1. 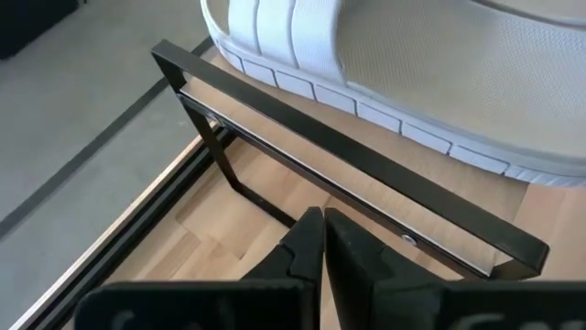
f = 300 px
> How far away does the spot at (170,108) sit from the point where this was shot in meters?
1.48
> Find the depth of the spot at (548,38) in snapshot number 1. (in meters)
0.18
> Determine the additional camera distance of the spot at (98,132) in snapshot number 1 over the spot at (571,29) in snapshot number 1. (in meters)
1.29
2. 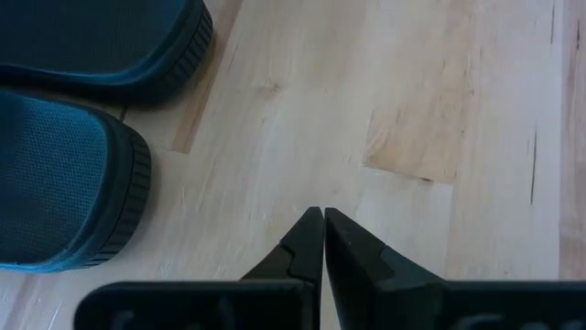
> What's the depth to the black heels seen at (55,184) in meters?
0.12
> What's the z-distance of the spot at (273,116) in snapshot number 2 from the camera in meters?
0.16
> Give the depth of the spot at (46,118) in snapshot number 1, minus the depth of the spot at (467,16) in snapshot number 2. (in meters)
1.40
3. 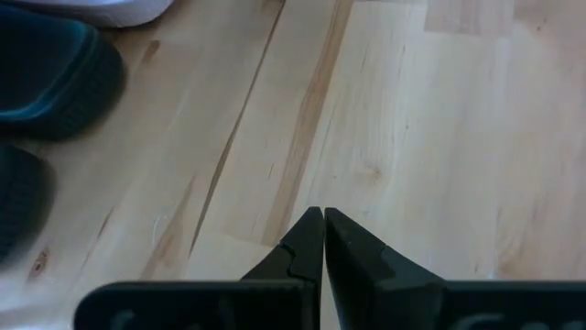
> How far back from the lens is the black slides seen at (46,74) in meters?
0.17
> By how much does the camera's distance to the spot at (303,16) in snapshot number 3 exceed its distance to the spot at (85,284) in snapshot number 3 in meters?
0.04
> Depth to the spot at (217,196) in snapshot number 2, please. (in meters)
0.15
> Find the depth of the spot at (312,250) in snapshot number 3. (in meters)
0.07
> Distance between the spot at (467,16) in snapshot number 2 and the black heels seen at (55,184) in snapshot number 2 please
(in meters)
0.22
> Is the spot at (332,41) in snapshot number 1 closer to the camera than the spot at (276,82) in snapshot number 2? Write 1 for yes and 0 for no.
1
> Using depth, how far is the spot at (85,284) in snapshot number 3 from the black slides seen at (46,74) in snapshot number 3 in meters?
0.12
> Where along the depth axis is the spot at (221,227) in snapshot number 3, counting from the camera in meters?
0.15
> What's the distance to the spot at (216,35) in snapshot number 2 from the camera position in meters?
0.17
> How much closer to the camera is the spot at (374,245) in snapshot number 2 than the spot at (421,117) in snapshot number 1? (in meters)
0.07
